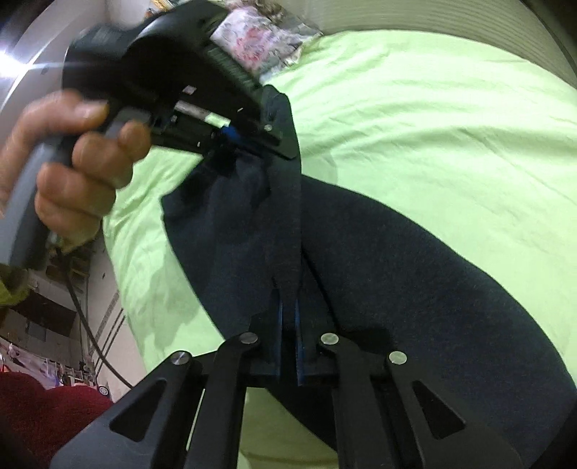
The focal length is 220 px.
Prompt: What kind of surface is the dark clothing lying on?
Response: It is lying on a bed covered with a pale green sheet.

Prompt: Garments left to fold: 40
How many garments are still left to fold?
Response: 40 garments

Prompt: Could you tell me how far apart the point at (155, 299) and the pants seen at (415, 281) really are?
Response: The distance is about 0.235 m.

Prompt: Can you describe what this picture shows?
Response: A hand at the left holds a black gripper device that is pinching a piece of dark fabric above a bed with a light green sheet, with another black gripper's jaws in the foreground.

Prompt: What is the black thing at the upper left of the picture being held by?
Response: A person's hand

